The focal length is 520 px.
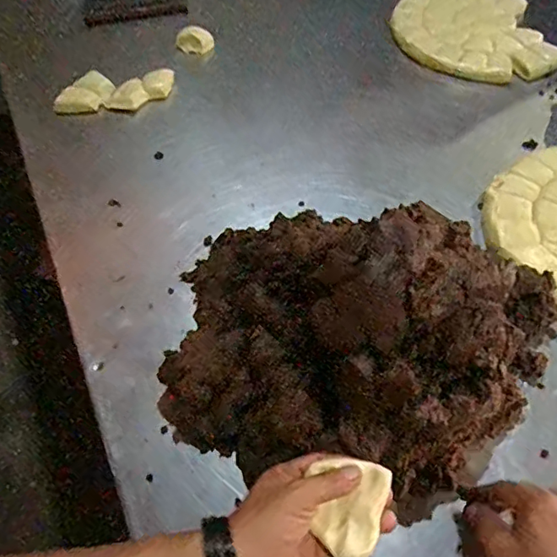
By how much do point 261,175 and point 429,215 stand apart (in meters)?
0.340

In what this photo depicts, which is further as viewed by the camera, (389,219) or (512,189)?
(512,189)

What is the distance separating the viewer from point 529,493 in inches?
15.82

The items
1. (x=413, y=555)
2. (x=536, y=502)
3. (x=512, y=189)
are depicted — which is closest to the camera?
(x=536, y=502)

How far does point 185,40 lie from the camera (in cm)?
96.8

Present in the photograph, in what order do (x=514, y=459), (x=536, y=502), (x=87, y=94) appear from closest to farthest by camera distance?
(x=536, y=502) → (x=514, y=459) → (x=87, y=94)

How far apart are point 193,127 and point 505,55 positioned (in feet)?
1.822

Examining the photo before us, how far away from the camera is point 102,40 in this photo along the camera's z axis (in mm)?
890

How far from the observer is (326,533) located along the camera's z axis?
0.379 m

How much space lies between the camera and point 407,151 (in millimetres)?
765

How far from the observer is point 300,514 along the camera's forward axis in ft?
1.176

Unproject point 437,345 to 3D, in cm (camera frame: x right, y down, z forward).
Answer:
(13.2, 5.5, 43.3)

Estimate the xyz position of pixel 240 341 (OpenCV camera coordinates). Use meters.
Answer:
(-0.038, 0.063, 0.525)

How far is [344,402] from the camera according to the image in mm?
454

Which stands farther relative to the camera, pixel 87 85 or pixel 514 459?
pixel 87 85

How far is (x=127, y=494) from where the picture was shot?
0.504 m

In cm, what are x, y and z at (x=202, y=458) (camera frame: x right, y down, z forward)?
(-7.6, 17.9, 52.2)

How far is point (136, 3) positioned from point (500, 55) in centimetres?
65.3

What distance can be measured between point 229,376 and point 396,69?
0.576 metres

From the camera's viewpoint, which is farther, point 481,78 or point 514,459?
point 481,78

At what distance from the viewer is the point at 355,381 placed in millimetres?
450

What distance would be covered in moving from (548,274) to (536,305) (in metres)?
0.048
